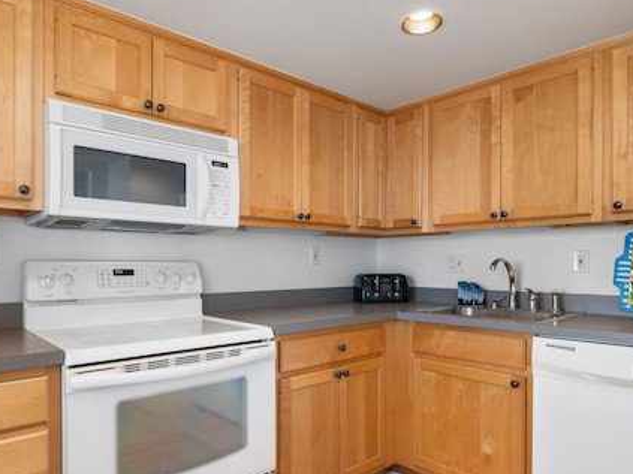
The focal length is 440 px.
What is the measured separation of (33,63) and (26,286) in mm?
827

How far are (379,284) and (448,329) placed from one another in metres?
0.73

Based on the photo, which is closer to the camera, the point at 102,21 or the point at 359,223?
the point at 102,21

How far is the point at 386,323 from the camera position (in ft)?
7.72

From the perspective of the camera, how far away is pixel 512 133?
2.34 meters

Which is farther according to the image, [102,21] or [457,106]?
[457,106]

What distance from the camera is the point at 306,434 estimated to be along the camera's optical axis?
1.91 meters

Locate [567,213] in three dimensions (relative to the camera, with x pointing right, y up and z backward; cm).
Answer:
(113, 10, -216)

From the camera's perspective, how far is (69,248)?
1.78 metres

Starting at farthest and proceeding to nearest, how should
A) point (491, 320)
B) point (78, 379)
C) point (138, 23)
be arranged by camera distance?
1. point (491, 320)
2. point (138, 23)
3. point (78, 379)

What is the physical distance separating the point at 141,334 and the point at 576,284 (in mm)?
2145

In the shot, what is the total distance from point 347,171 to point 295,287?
29.8 inches

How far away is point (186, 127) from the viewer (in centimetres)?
186

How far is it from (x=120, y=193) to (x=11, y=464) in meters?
0.96

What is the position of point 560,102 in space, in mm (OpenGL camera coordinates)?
(1110, 614, -2212)

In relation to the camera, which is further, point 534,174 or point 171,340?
point 534,174

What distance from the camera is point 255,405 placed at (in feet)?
5.42

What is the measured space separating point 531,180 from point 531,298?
638 mm

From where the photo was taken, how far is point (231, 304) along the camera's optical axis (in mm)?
2298

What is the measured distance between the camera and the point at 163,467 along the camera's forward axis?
136 cm

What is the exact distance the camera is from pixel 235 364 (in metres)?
1.56

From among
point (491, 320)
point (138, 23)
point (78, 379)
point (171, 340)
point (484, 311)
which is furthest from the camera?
point (484, 311)

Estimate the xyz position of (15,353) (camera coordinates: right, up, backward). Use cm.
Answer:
(-86, -33, -114)
